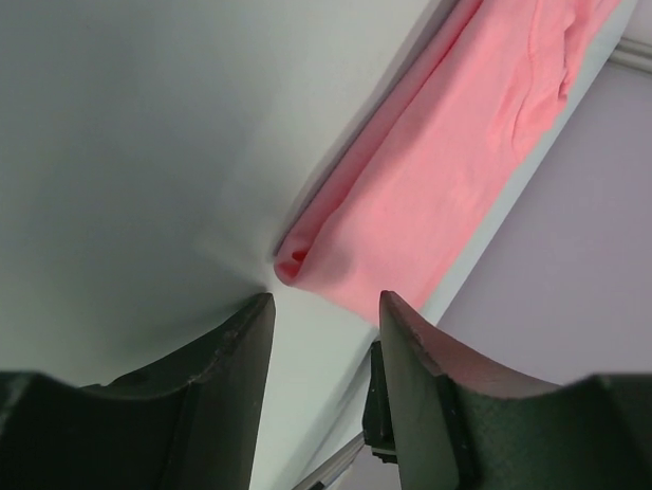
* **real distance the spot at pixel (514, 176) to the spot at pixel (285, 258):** 42.5 cm
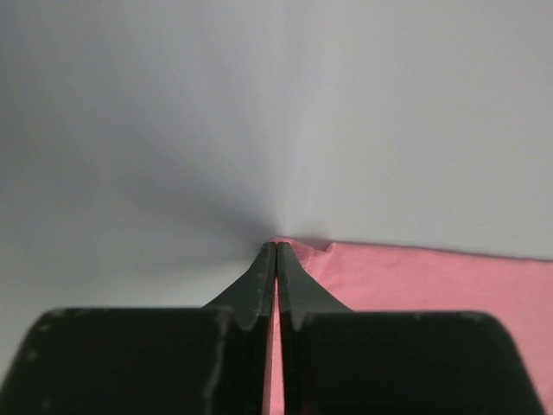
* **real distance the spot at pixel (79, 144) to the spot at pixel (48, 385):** 9.9 cm
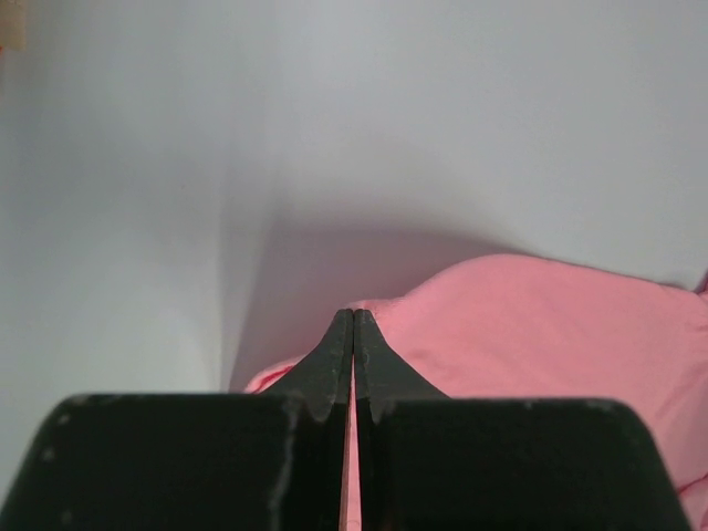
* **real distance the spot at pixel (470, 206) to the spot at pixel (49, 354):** 22.2 cm
